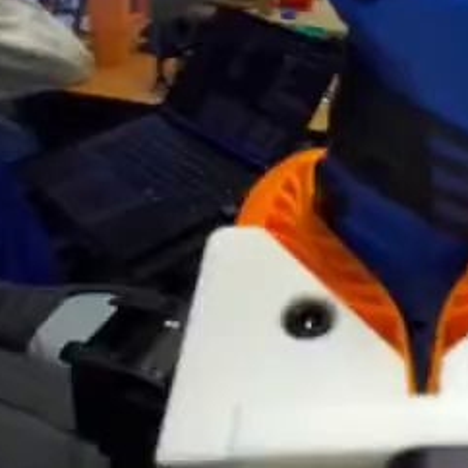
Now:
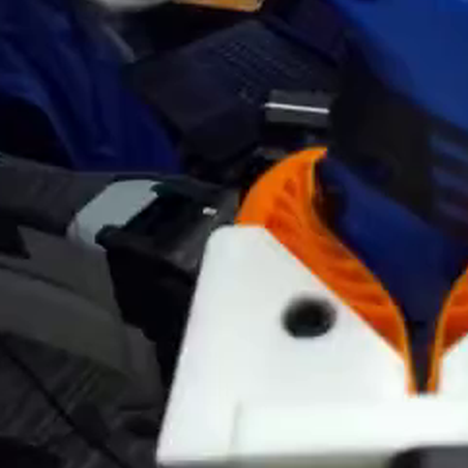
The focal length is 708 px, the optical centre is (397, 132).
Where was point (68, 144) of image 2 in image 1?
out of view
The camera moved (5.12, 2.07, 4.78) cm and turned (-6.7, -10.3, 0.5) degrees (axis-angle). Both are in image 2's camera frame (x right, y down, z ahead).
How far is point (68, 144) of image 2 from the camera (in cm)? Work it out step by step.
In image 1: out of view, so can't triangulate
Estimated depth ≈ 146.9 cm
